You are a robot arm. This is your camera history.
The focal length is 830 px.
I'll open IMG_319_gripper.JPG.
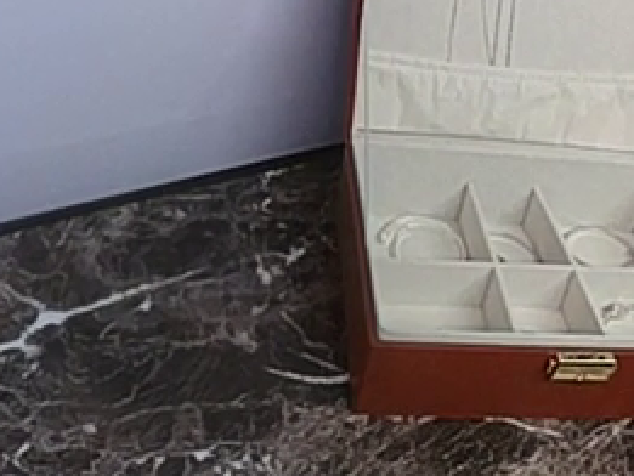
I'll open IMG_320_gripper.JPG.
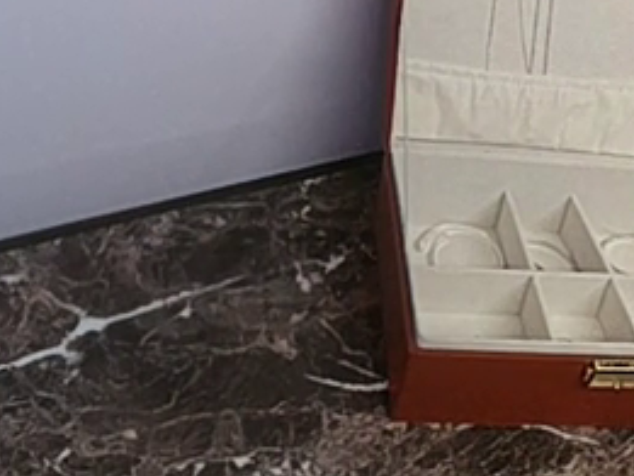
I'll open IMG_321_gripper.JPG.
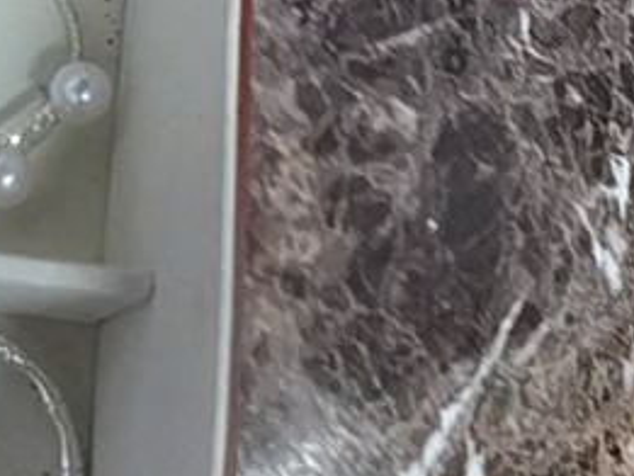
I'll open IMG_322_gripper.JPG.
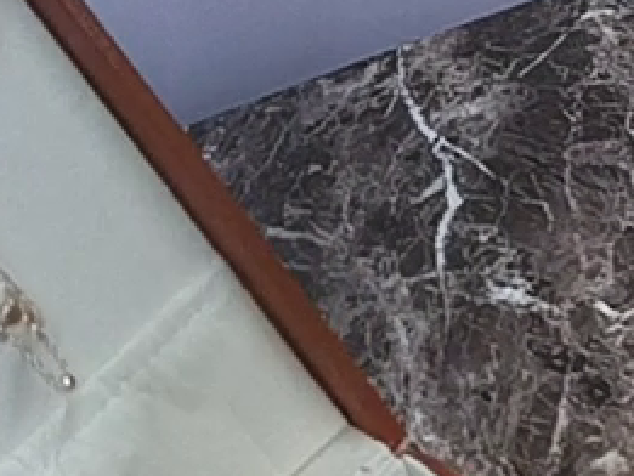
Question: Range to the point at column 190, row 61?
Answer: around 58.3 cm

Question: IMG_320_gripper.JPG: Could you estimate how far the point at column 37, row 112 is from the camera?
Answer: around 51.1 cm

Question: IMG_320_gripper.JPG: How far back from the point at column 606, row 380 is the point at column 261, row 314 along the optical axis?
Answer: around 8.1 cm

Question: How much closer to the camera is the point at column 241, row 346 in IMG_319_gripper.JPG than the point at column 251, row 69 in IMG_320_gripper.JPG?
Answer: 9.7 cm

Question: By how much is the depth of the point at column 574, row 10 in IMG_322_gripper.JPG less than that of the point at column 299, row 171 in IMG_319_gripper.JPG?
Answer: 17.9 cm

